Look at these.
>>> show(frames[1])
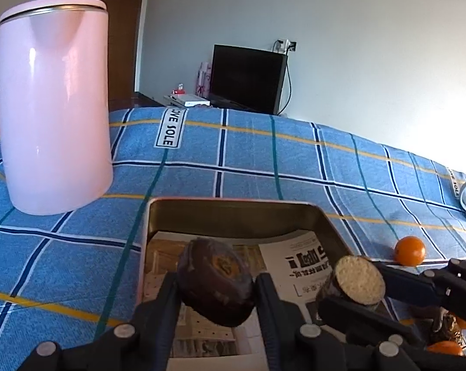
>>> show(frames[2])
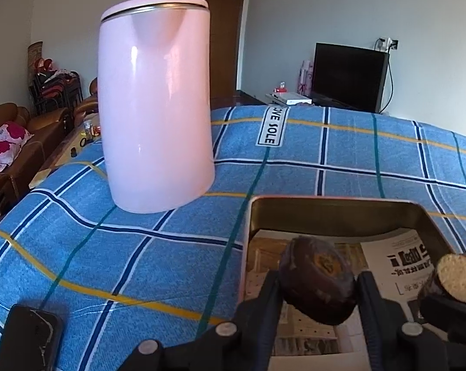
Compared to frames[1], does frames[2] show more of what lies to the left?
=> yes
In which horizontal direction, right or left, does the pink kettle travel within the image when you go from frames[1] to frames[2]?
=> right
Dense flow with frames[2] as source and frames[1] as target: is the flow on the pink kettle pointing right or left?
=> left
